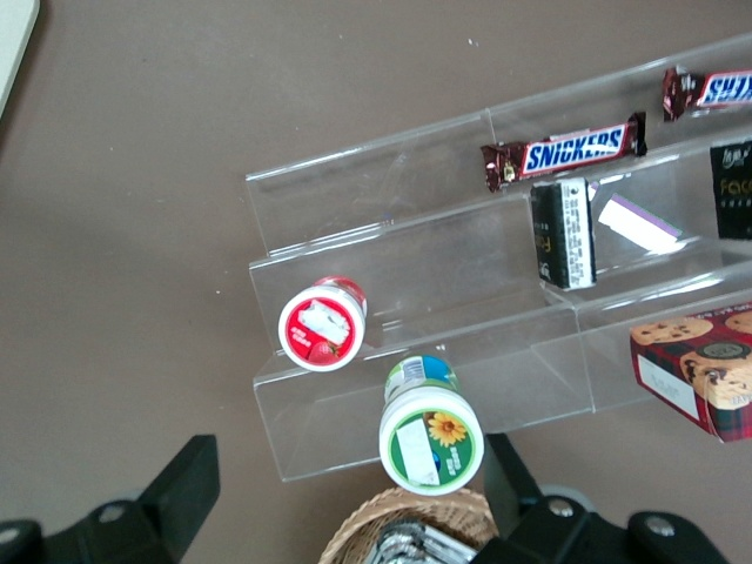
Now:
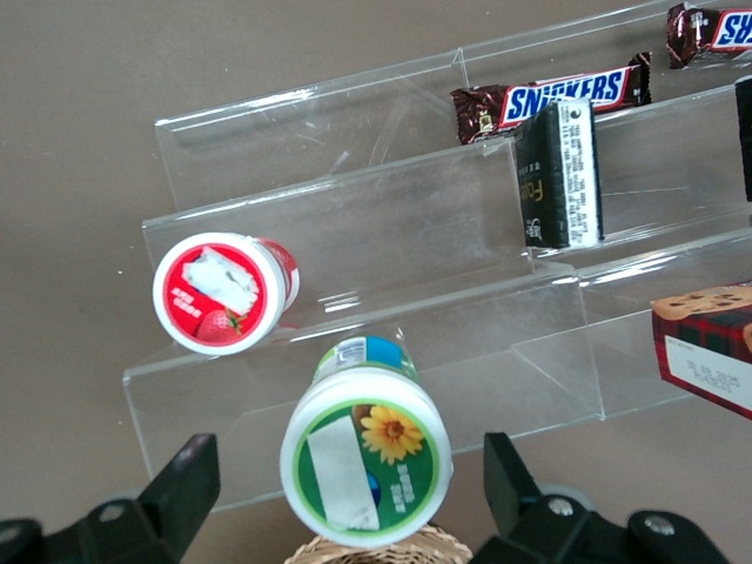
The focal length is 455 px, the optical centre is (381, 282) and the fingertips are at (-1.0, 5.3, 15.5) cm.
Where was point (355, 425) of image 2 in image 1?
[425, 423]
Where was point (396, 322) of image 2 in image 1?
[441, 342]
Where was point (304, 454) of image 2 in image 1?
[394, 440]
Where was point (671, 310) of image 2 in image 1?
[641, 337]
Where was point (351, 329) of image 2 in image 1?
[411, 349]
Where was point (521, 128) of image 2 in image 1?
[535, 192]
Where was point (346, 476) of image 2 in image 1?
[419, 453]
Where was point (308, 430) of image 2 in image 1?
[396, 427]
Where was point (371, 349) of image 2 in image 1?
[427, 368]
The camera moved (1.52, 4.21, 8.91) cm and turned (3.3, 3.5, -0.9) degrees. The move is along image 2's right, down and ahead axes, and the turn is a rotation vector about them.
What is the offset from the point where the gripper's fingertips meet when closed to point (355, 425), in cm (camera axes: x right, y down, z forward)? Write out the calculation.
Match in image 1: (425, 423)
Lens distortion: small
Without the rotation = (425, 423) rotated by (-3.3, -3.5, 0.9) degrees = (395, 452)
Parallax in x = 395 − 355 = 40 px
Pixels from centre = 395 − 381 = 14 px
Depth = (focal length × move right − pixels from centre × move ahead) / parallax = (455 × 1.52 − 14 × 8.91) / 40 = (691.6 − 124.74) / 40 = 566.86 / 40 = 14.2 cm
Right of the camera = (x − centre x) × depth / focal length = (355 − 381) × 14.2 / 455 = -0.8 cm
Down from the camera = (y − centre y) × depth / focal length = (425 − 282) × 14.2 / 455 = 4.5 cm
From the fingertips = (right, down, depth) − fingertips = (-0.8, 4.5, 14.2) − (-1.0, 5.3, 15.5) = (0.2, -0.8, -1.3) cm
Would the fingertips close on that exact spot? maybe
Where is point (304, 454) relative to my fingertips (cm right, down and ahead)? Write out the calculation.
Match in image 1: (394, 440)
Lens distortion: small
Without the rotation = (394, 440) rotated by (-3.3, -3.5, 0.9) degrees = (363, 470)
Parallax in x = 363 − 304 = 59 px
Pixels from centre = 363 − 381 = -18 px
Depth = (focal length × move right − pixels from centre × move ahead) / parallax = (455 × 1.52 − (-18) × 8.91) / 59 = (691.6 − (-160.38)) / 59 = 851.98 / 59 = 14.4 cm
Right of the camera = (x − centre x) × depth / focal length = (304 − 381) × 14.4 / 455 = -2.4 cm
Down from the camera = (y − centre y) × depth / focal length = (454 − 282) × 14.4 / 455 = 5.4 cm
From the fingertips = (right, down, depth) − fingertips = (-2.4, 5.4, 14.4) − (-1.0, 5.3, 15.5) = (-1.4, 0.1, -1.1) cm
Would the fingertips close on that exact spot? yes
